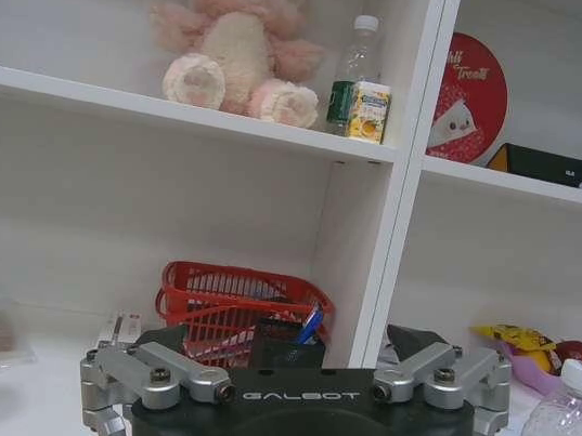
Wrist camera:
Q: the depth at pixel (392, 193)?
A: About 52.9 centimeters from the camera.
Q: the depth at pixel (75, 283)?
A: About 68.4 centimeters from the camera.
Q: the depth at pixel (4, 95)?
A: About 53.5 centimeters from the camera.
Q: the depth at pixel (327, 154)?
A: About 59.0 centimeters from the camera.
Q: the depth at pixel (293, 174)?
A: About 74.3 centimeters from the camera.
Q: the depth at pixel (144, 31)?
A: About 66.0 centimeters from the camera.
